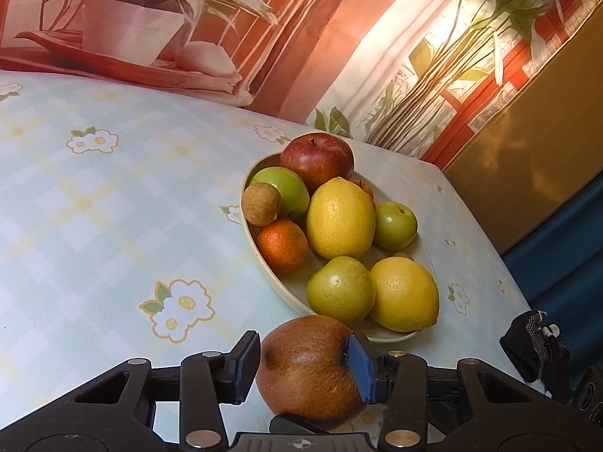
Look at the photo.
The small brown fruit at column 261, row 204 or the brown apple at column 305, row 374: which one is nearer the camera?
The closer one is the brown apple.
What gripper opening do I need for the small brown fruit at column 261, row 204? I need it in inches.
Around 1 in, I'd say.
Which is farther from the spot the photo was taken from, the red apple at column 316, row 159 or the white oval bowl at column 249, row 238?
My answer is the red apple.
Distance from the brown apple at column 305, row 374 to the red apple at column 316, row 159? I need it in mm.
They're about 179 mm apart.
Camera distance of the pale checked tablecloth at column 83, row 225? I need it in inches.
It's 7 in away.
